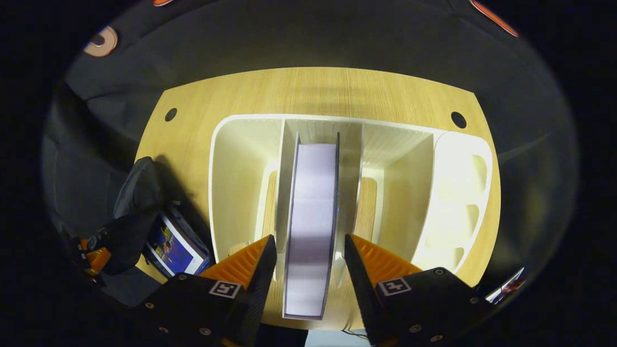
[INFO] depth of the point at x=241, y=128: 20.3 cm
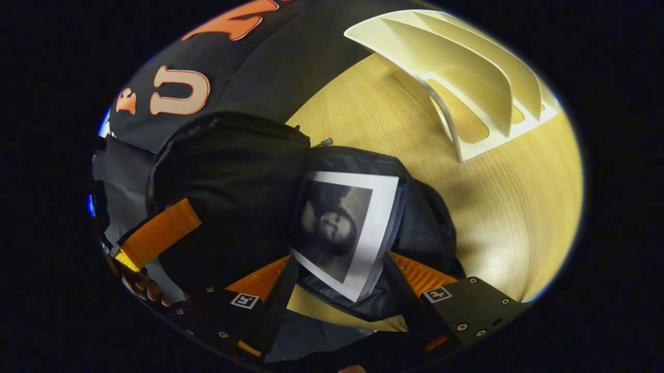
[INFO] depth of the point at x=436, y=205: 16.6 cm
